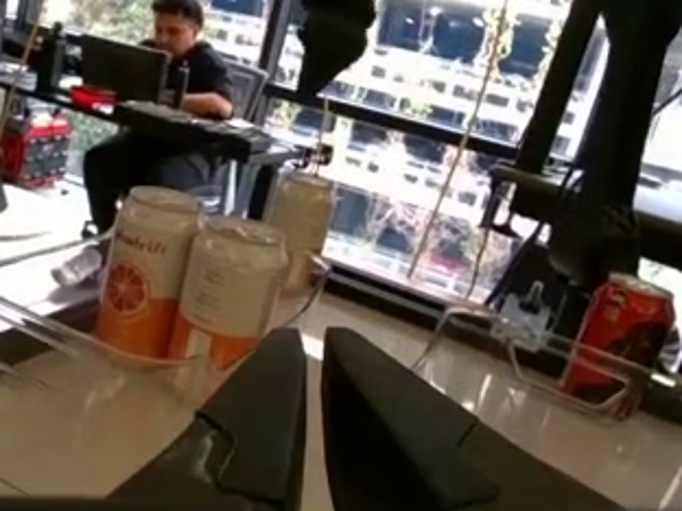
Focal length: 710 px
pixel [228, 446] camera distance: 3 in.
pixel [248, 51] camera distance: 135 in.
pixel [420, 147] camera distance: 135 in.
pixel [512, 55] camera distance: 129 in.
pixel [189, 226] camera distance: 19 in.
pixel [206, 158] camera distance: 99 in.
